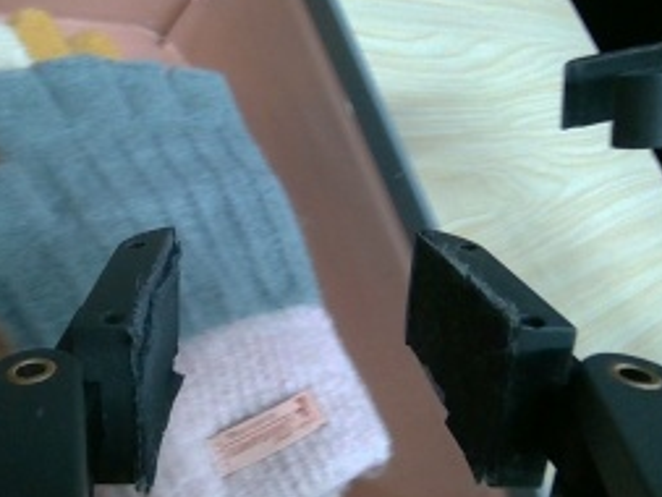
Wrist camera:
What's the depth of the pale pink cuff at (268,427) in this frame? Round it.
Its depth is about 14 cm.
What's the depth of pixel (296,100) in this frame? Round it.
Its depth is about 23 cm.
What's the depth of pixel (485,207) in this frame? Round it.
Its depth is about 40 cm.
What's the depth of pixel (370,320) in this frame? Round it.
Its depth is about 22 cm.
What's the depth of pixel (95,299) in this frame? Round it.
Its depth is about 8 cm.
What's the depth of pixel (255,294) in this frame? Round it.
Its depth is about 16 cm.
